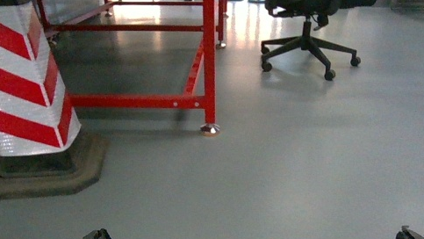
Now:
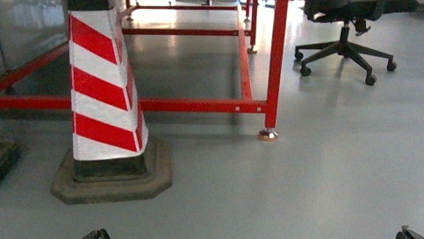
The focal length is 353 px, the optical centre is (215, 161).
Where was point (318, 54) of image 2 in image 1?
[279, 49]
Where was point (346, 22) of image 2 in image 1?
[307, 17]
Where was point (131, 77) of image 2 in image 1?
[54, 73]
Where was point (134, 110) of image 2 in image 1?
[57, 106]
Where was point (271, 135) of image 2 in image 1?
[213, 131]
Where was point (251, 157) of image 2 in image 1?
[186, 153]
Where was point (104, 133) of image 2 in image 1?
[24, 129]
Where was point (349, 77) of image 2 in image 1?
[310, 72]
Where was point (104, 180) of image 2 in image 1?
[28, 176]
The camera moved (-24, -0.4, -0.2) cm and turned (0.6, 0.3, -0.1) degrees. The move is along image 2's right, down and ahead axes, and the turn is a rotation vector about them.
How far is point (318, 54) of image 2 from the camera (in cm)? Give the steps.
In image 1: (279, 49)
Lens distortion: small
Corrected for the turn = (279, 49) rotated by (-0.6, -0.3, 0.1) degrees = (277, 53)
Disparity in x = 277 - 318 = -41 px
Pixels from centre = 277 - 215 = 62 px
Depth = (focal length * move right - pixels from centre * move ahead) / disparity = (353 * (-24) - 62 * (-0.2)) / (-41) = (-8472 - (-12.4)) / (-41) = -8459.6 / (-41) = 206.3 cm
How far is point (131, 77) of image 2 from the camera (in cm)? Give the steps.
In image 1: (54, 73)
Lens distortion: small
Corrected for the turn = (54, 73) rotated by (-0.6, -0.3, 0.1) degrees = (52, 76)
Disparity in x = 52 - 131 = -79 px
Pixels from centre = 52 - 215 = -163 px
Depth = (focal length * move right - pixels from centre * move ahead) / disparity = (353 * (-24) - (-163) * (-0.2)) / (-79) = (-8472 - 32.6) / (-79) = -8504.6 / (-79) = 107.7 cm
